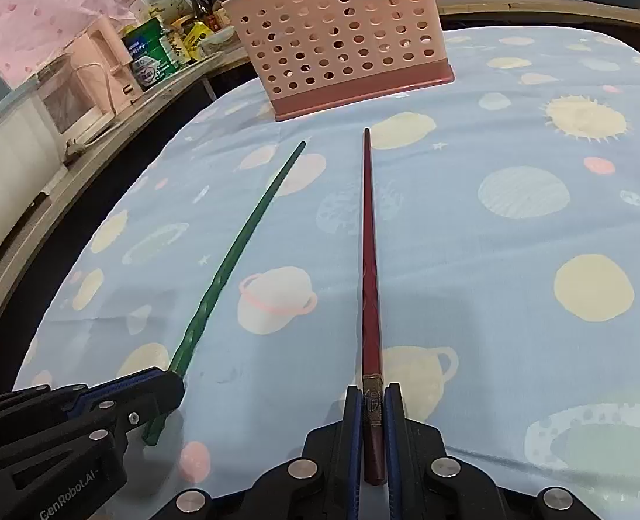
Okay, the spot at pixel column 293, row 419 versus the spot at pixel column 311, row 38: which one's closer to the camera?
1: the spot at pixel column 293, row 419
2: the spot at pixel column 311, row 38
1
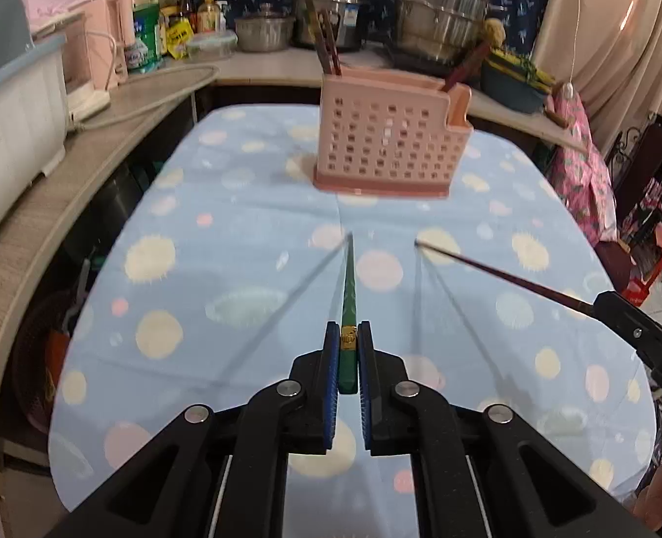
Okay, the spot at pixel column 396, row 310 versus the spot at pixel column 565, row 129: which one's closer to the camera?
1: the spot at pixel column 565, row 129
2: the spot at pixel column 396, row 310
2
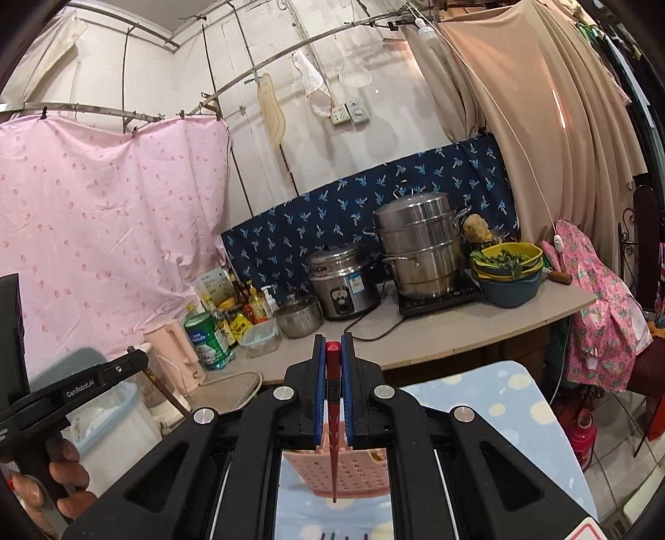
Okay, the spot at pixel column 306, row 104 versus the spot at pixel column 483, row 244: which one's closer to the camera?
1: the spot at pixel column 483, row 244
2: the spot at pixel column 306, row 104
1
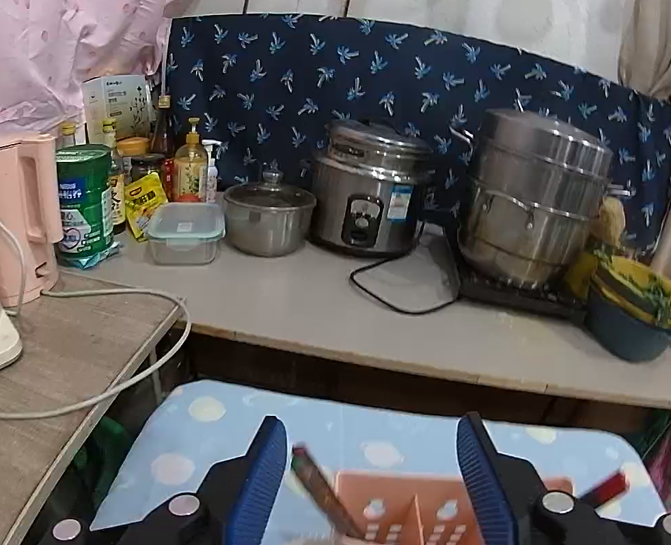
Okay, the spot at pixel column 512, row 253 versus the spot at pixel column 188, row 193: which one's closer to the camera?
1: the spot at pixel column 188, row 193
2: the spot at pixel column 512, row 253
2
